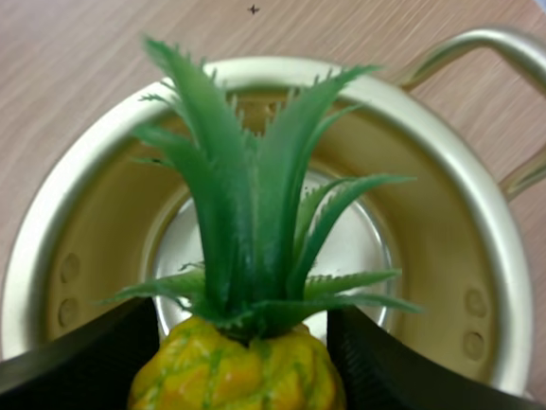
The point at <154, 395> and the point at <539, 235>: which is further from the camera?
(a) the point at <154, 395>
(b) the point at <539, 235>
(b) the point at <539, 235>
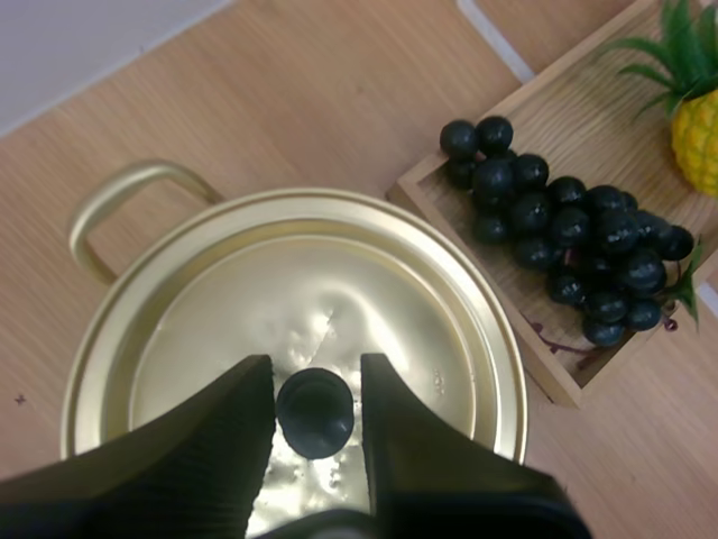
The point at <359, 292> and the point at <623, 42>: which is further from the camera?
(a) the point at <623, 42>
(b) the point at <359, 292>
(a) the point at <623, 42>
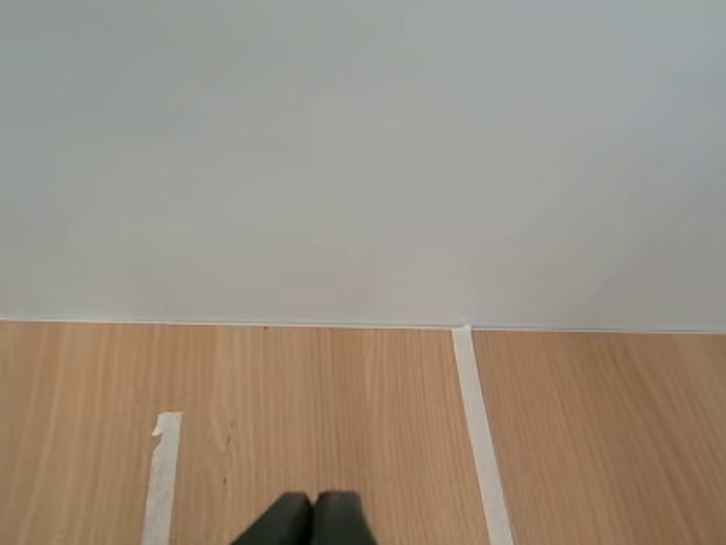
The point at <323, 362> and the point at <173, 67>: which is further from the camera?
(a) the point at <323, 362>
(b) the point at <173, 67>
(a) the point at <323, 362>
